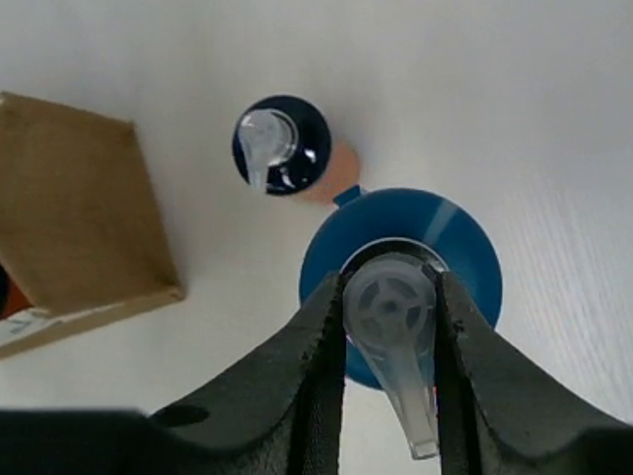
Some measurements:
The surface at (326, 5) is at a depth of 49.4 centimetres.
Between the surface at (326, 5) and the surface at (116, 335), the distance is 29.2 centimetres.
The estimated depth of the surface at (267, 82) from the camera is 50.2 centimetres.
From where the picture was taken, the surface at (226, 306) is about 50.9 centimetres away.
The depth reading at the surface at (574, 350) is 46.5 centimetres.
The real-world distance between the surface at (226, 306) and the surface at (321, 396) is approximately 41.3 centimetres.
